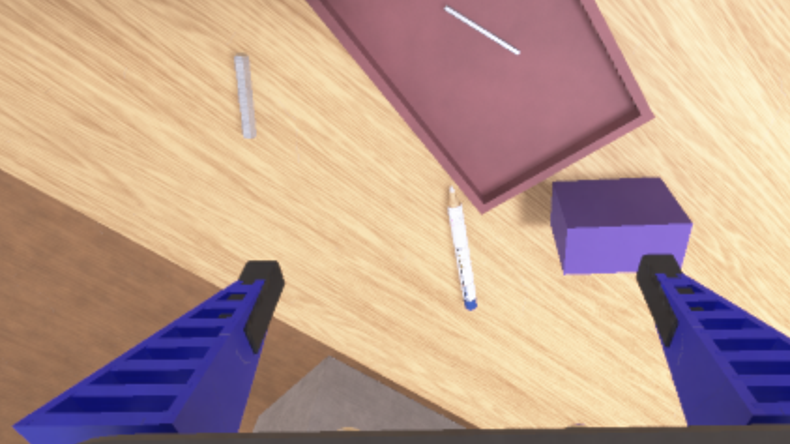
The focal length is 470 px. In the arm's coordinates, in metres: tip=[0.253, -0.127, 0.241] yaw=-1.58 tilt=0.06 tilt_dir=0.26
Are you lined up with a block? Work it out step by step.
Block: pixel (616, 223)
Where the gripper would land: (461, 61)
Error right in the image ≈ 0.092 m
Error up in the image ≈ -0.085 m
Image right, in the arm's axes = (cos(yaw), sin(yaw)) = (cos(-1.58), sin(-1.58)) = (-0.009, -1.000)
Image up, in the arm's axes = (-sin(yaw), cos(yaw)) = (1.000, -0.009)
Move = error right · image right + error up · image up = 0.092 · (-0.009, -1.000) + (-0.085) · (1.000, -0.009) = (-0.086, -0.091) m
Target = tip + move = (0.253, -0.127) + (-0.086, -0.091) = (0.167, -0.218) m
Length of the move = √((-0.086)² + (-0.091)²) = 0.125 m
Lined up (within 0.02 m)? 0.125 ≥ 0.02, so no
